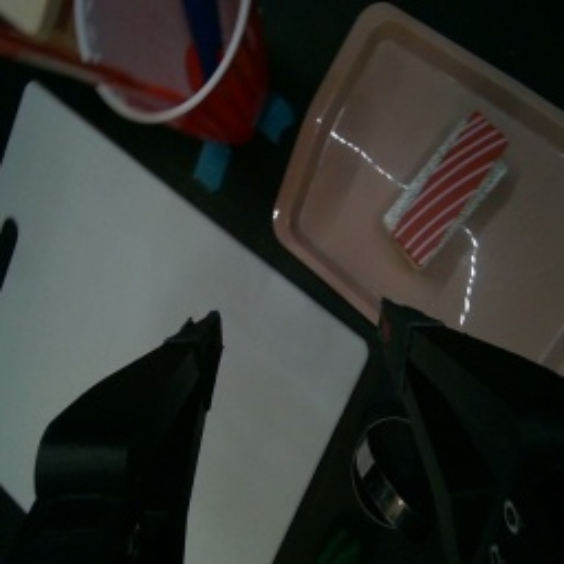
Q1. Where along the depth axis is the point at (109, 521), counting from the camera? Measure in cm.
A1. 6.8

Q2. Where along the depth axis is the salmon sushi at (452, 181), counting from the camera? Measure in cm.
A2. 22.4

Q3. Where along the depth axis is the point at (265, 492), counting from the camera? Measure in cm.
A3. 27.5

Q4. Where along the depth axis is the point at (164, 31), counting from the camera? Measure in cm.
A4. 23.4

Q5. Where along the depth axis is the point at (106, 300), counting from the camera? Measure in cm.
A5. 31.3

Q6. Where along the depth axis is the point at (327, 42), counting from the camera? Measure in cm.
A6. 26.6

